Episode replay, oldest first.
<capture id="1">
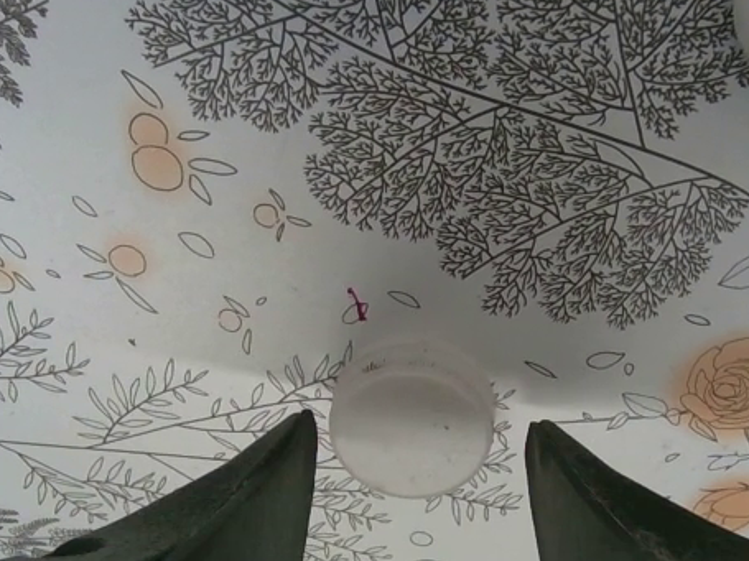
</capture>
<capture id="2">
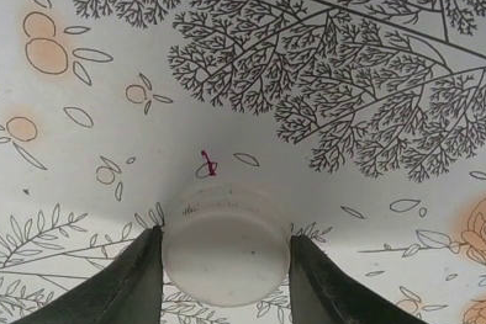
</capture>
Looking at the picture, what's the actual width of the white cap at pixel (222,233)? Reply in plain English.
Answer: The true width of the white cap at pixel (222,233) is 3.5 cm.
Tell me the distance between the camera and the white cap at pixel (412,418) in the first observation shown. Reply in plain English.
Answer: From where the picture was taken, the white cap at pixel (412,418) in the first observation shown is about 15.0 cm away.
